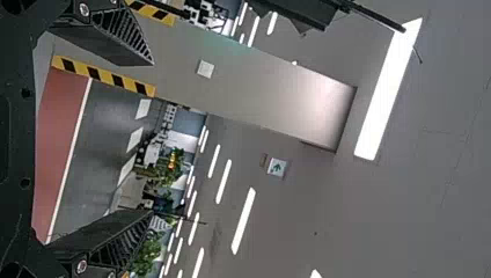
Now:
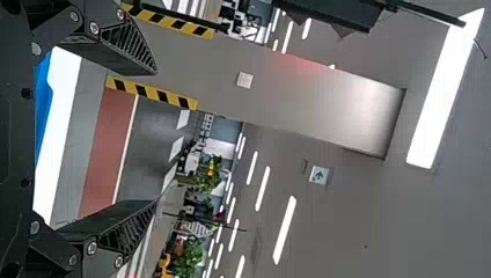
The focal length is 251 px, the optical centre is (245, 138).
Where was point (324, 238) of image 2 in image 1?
[280, 227]
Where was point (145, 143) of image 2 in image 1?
[99, 132]
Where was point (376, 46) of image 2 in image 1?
[334, 46]
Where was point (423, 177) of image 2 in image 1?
[367, 168]
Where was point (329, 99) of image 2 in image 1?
[287, 92]
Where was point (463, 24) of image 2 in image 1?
[404, 30]
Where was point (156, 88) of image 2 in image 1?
[111, 72]
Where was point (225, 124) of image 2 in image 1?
[188, 116]
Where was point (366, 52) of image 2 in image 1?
[324, 51]
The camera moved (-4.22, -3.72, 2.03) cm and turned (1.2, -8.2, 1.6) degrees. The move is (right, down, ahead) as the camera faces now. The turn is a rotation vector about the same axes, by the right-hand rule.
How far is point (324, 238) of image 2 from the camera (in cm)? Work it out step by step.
Match in image 1: (280, 227)
Lens distortion: small
With the camera's turn undone = (280, 227) rotated by (-1.2, 8.2, -1.6) degrees = (321, 234)
Shift in y = 234 - 238 = -4 px, too small to triangulate
Depth by eye ≈ 321.3 cm
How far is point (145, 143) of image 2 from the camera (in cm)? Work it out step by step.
Match in image 1: (99, 132)
Lens distortion: small
With the camera's turn undone = (99, 132) rotated by (-1.2, 8.2, -1.6) degrees = (144, 141)
Shift in y = 141 - 143 = -2 px, too small to triangulate
Depth by eye ≈ 402.3 cm
